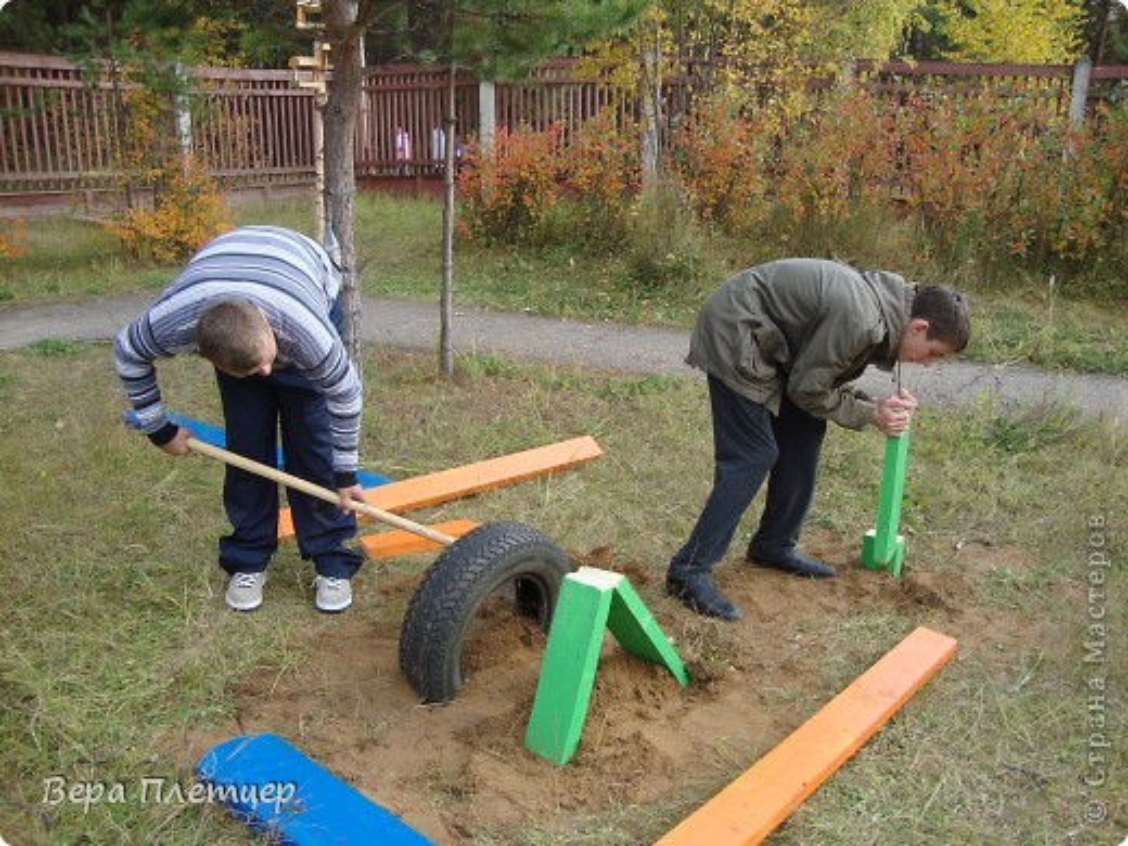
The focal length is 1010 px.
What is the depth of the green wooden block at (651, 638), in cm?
300.6
